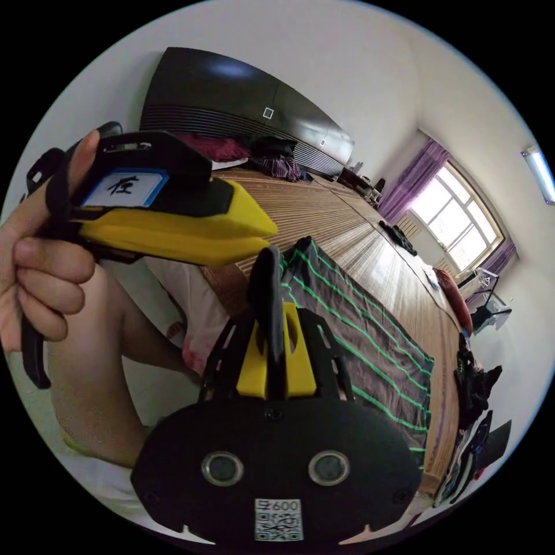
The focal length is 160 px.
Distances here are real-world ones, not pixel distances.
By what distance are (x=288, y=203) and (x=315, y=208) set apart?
15.8 cm

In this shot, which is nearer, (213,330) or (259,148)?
(213,330)

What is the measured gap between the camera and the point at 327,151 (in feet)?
4.44

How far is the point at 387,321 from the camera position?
1.273ft

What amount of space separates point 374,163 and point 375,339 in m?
3.69

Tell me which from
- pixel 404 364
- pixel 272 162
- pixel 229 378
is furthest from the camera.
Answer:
pixel 272 162

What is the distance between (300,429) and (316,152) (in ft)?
6.19

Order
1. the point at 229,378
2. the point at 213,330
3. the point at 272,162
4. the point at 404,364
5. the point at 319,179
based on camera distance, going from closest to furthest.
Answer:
the point at 229,378, the point at 213,330, the point at 404,364, the point at 272,162, the point at 319,179

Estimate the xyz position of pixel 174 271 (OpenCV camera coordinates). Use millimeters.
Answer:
(-199, -26, 286)

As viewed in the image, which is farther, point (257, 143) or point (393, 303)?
point (257, 143)

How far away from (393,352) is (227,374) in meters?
0.44

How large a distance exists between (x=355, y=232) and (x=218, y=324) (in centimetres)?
73.0

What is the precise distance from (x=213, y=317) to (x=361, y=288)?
1.261 ft

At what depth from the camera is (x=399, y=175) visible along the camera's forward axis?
2.77 metres

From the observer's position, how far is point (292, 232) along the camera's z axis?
0.45 meters

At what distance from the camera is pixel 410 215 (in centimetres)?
305.3

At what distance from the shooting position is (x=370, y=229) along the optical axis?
2.864 feet

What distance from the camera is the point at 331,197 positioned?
912mm

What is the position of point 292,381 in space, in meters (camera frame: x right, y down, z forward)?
(0.007, 0.040, 0.061)

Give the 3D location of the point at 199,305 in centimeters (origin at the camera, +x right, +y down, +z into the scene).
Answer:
(-12.8, 3.5, 25.5)

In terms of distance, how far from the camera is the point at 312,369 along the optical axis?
0.07 meters

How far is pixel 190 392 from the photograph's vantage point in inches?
22.44

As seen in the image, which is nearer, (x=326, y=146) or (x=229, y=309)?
(x=229, y=309)
